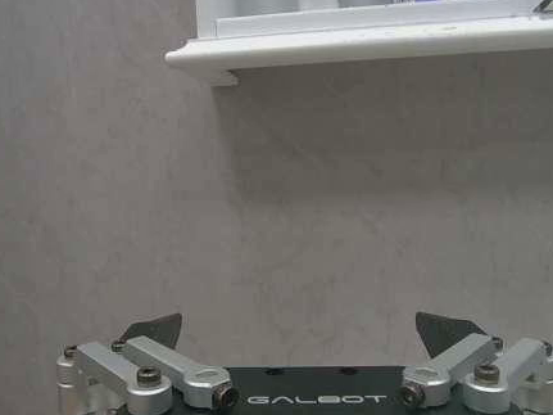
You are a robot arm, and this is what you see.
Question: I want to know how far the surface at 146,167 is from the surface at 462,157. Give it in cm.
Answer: 33.5 cm

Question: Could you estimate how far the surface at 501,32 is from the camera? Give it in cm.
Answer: 37.8 cm

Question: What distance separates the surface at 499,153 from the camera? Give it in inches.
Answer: 19.6 in

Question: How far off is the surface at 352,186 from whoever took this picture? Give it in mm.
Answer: 525 mm

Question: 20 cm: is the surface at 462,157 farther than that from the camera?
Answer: Yes

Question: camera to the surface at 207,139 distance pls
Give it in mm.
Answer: 547 mm

